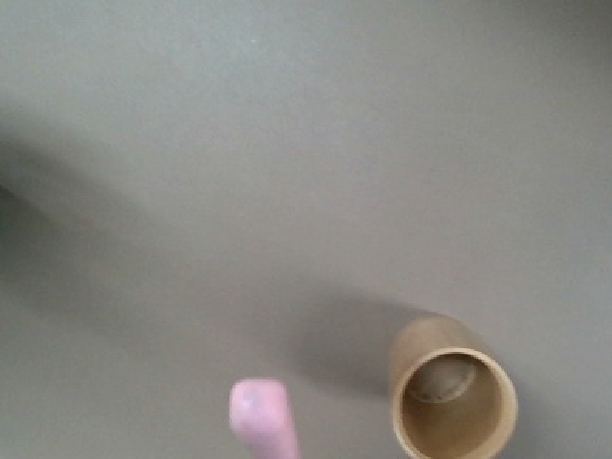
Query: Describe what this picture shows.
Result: A tan, open-topped cup sits on a plain grey surface near the lower right, with a blurry pink rounded tip poking in from the bottom edge and soft shadows across the surface.
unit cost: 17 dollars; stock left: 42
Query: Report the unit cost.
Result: 17 dollars
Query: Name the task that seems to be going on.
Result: Possibly reaching for a cup
Query: How far from the camera would you say the spot near column 268, row 433 is in cm? A rough figure will do. Format: JSON
Result: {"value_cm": 10}
Query: How far is the tan cup near column 453, row 394 from where the picture was taken in cm? A rough figure will do. Format: JSON
Result: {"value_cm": 48}
